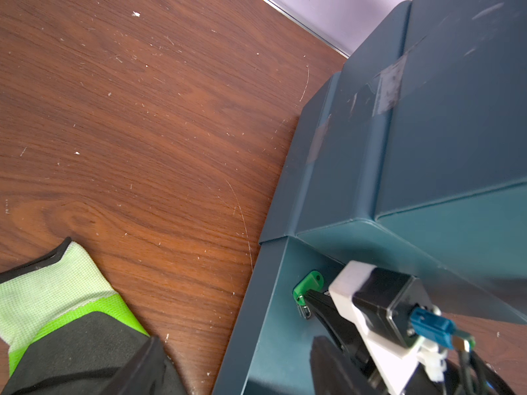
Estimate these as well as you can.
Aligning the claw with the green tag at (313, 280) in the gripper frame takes 94 millimeters to the right and 100 millimeters down.
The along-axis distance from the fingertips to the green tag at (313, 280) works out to 143 millimeters.
